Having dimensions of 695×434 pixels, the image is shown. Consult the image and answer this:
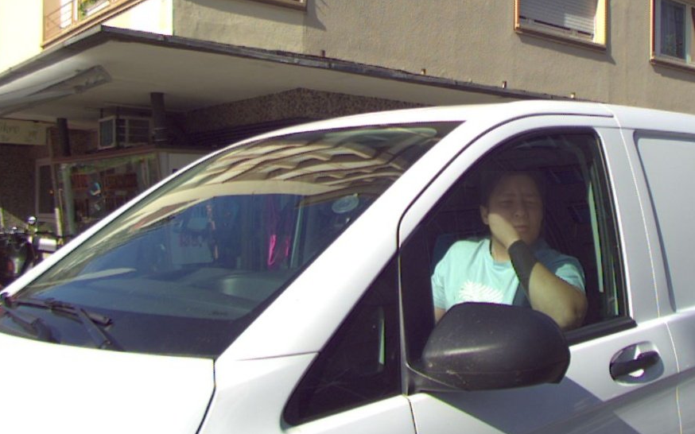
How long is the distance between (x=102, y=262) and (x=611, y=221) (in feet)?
5.68

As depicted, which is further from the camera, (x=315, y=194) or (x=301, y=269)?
(x=301, y=269)

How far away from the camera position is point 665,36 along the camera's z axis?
584 inches

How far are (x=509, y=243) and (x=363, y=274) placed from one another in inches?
37.9

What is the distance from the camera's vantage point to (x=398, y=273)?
3122 mm

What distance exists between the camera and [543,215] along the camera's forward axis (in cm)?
247

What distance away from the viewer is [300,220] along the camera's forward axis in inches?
71.2

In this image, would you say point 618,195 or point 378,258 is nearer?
point 618,195

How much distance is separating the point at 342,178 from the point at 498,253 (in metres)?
0.76

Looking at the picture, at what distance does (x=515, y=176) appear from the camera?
247 cm

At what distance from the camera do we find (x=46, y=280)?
2533 mm

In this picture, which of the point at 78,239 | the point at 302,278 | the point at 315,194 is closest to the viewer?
the point at 315,194

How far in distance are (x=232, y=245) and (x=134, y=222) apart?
680mm

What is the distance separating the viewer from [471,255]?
8.42 feet

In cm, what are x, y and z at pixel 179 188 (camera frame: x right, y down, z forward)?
(-57, -9, 268)

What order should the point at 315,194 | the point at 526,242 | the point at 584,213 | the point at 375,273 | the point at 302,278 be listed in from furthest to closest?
the point at 302,278, the point at 375,273, the point at 584,213, the point at 526,242, the point at 315,194

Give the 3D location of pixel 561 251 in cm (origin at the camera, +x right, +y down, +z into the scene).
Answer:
(68, 11, 249)

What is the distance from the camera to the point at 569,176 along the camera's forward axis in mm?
2531

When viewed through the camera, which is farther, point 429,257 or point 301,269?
point 301,269

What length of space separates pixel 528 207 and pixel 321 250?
52.9 inches

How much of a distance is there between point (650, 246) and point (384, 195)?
2.95 feet

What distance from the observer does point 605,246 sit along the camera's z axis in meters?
2.40

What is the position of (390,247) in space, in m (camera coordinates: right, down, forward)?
(0.17, 0.12, 3.12)
